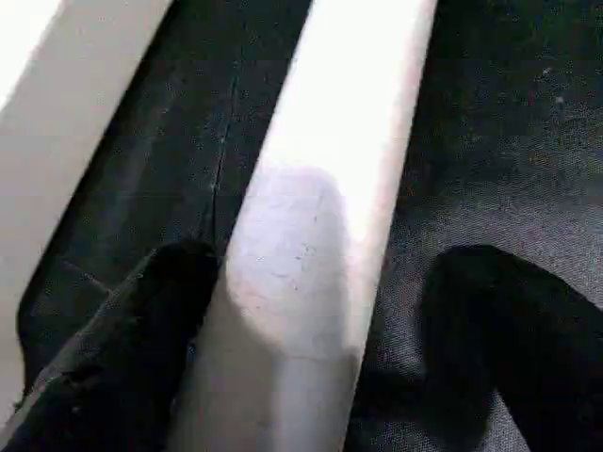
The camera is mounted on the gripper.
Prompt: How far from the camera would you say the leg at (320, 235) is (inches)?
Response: I'd say 3.1 inches.

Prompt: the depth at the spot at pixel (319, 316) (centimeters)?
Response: The depth is 7.7 centimeters.

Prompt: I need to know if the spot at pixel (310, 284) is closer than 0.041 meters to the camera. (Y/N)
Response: N

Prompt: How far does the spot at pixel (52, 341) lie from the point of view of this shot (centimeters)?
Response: Looks like 14.7 centimeters.

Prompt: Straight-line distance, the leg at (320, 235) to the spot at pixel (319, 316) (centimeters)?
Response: Around 1.7 centimeters.

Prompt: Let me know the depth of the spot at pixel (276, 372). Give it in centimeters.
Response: Roughly 7.5 centimeters from the viewpoint.

